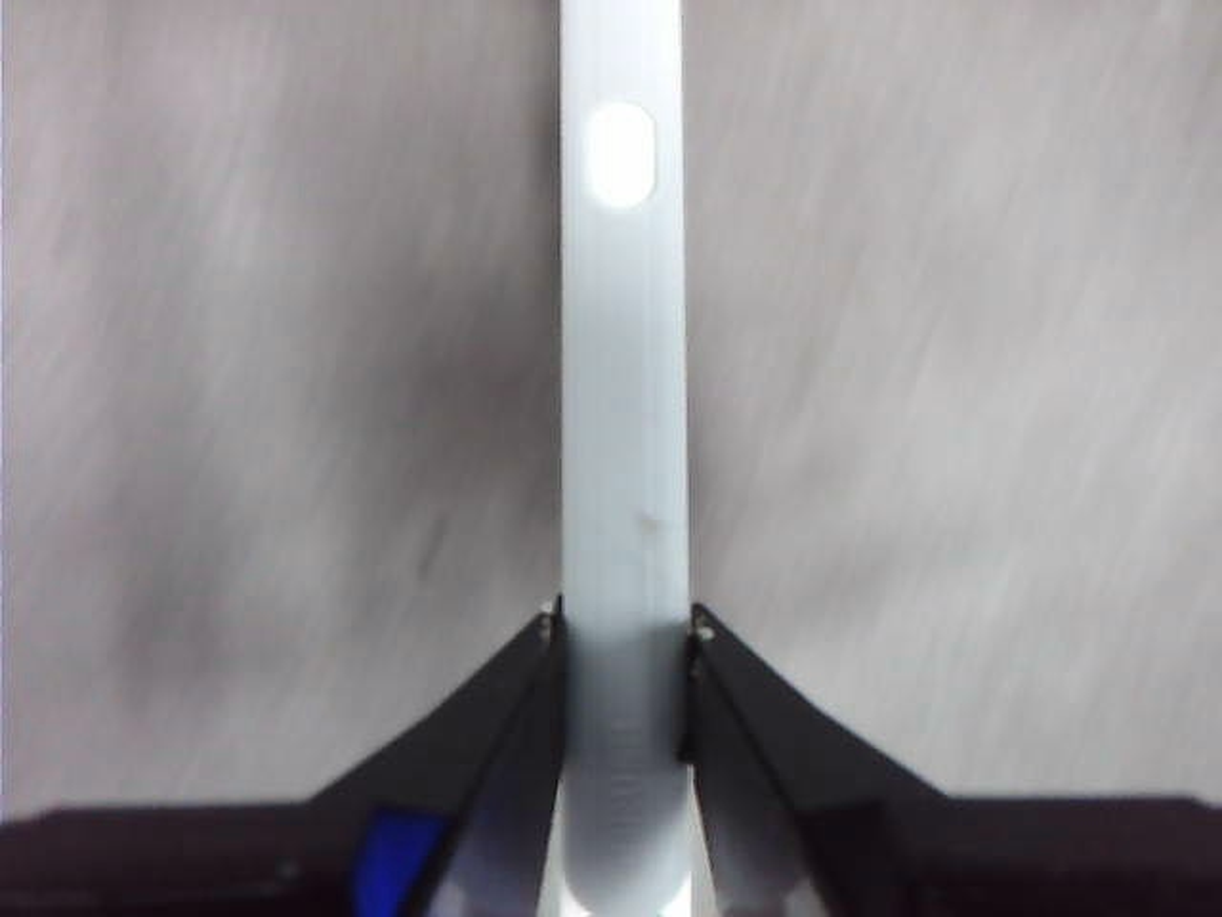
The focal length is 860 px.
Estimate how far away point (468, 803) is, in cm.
8.0
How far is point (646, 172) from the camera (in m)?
0.121
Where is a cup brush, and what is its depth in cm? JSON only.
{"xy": [625, 383], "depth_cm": 11.8}
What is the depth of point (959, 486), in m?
0.249
